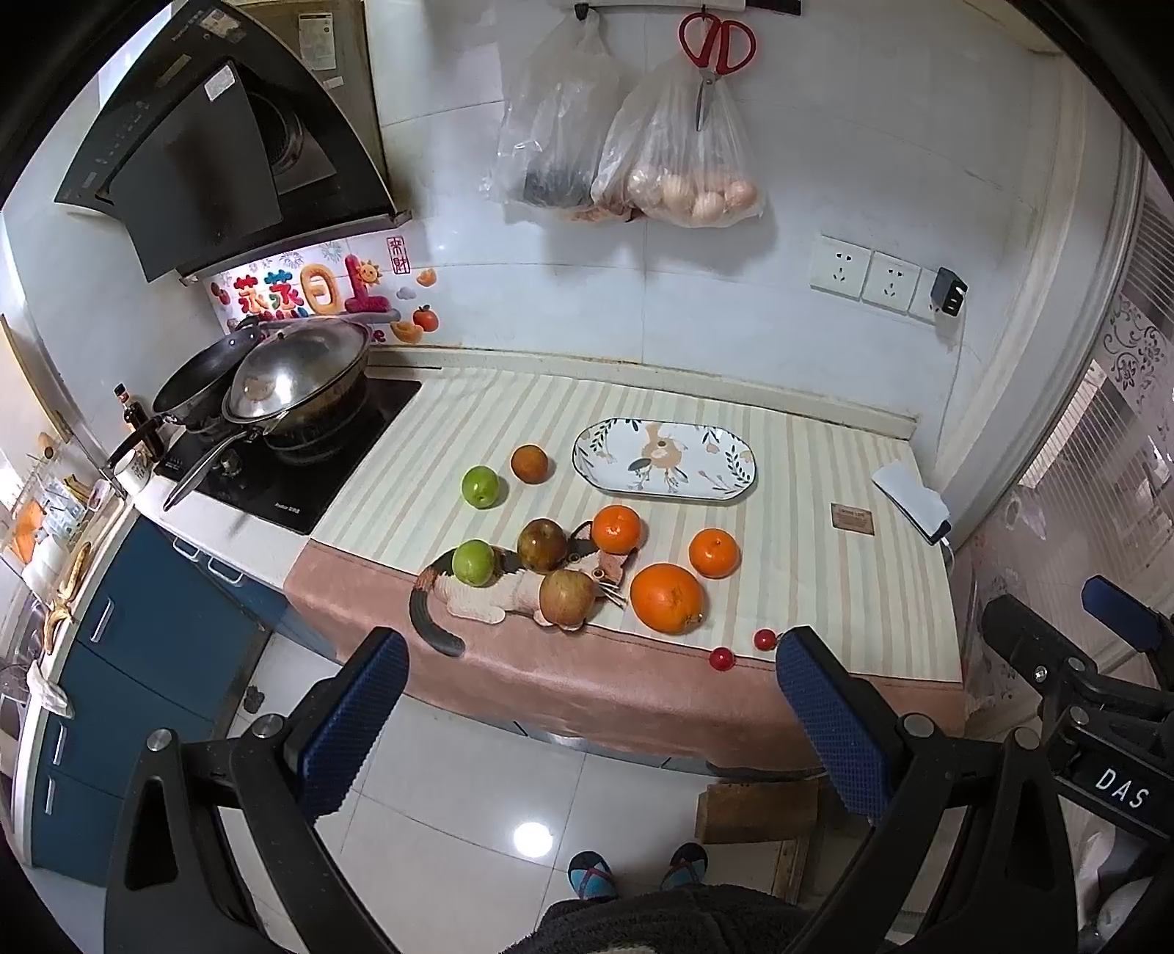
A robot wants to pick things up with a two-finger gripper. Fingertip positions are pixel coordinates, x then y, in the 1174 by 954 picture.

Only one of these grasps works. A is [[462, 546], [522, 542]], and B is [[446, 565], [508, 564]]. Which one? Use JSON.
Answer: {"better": "B", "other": "slips"}

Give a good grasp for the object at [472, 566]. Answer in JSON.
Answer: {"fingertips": [[449, 580], [503, 556]]}

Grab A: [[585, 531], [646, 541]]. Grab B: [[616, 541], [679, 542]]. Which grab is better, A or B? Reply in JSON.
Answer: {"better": "A", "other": "finger_hits_object"}

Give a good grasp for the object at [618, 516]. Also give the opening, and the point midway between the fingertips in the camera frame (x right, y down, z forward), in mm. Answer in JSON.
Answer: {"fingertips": [[584, 534], [647, 535]], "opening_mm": 83, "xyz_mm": [34, 48, 588]}

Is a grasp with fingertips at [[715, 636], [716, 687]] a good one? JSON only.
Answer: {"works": true}

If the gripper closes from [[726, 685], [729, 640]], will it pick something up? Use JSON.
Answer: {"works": true}

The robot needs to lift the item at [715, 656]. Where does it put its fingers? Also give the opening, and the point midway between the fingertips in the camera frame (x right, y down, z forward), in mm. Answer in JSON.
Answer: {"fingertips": [[698, 663], [743, 657]], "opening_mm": 55, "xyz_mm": [151, 187, 481]}

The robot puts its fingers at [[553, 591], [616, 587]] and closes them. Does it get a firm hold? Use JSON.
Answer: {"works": false, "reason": "finger_hits_object"}

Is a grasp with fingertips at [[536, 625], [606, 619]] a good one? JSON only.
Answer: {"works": false, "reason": "slips"}

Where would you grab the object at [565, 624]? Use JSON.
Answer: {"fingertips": [[532, 607], [604, 596]]}

